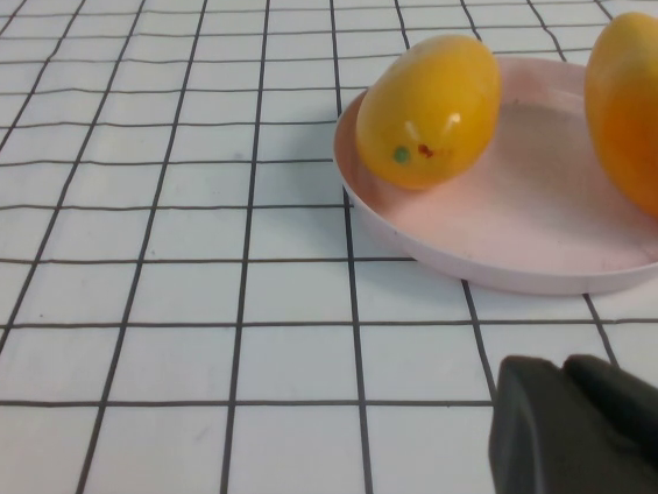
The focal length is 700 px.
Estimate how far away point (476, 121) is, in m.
0.31
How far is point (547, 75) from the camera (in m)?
0.40
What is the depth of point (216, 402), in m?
0.26
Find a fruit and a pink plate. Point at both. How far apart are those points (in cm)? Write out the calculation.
Fruit: pixel (429, 113), depth ≈ 29.9 cm
Pink plate: pixel (535, 220), depth ≈ 32.8 cm
Gap in the image plane ≈ 7.1 cm
Depth gap = 32.8 − 29.9 = 2.9 cm
Distance = √(gap in the image plane² + depth gap²) = √(7.1² + 2.9²) = 7.7 cm
